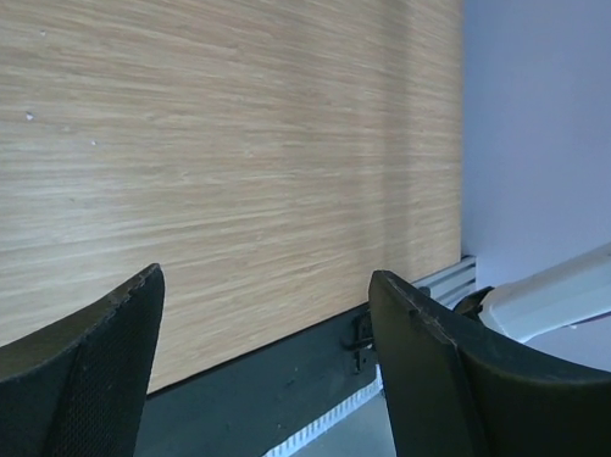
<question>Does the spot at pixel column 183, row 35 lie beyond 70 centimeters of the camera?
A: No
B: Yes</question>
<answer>A</answer>
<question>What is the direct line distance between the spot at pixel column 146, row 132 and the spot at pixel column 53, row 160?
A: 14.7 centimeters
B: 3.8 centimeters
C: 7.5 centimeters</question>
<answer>C</answer>
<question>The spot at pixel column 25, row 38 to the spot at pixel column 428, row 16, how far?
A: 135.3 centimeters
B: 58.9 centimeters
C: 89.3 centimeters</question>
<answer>B</answer>
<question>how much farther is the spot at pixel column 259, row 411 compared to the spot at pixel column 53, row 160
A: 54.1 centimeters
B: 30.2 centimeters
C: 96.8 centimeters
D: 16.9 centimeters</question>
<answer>D</answer>
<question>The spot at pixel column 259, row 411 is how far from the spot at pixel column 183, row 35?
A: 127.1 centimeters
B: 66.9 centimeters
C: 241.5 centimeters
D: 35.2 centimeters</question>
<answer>D</answer>
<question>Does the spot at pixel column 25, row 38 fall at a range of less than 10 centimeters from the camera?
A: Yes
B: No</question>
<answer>B</answer>
